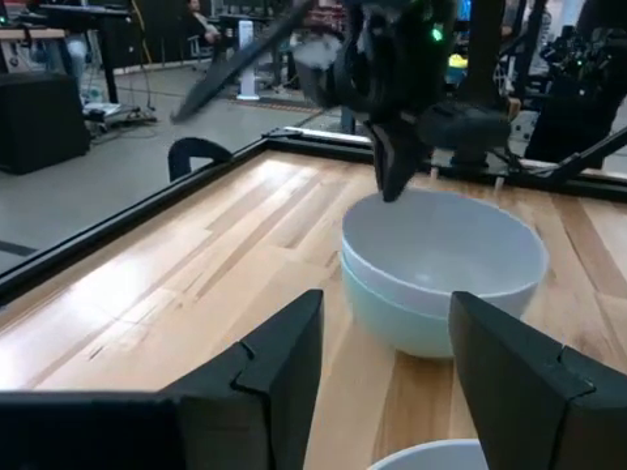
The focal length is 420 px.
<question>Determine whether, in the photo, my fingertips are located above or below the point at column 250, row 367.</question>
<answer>Above.</answer>
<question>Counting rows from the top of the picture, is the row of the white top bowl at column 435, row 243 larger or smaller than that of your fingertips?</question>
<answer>Smaller.</answer>
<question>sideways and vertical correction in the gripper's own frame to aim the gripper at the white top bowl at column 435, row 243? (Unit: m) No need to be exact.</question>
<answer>Right: 0.06 m, down: 0.07 m.</answer>
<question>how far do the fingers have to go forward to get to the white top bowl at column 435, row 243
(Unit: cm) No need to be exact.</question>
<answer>About 24 cm.</answer>
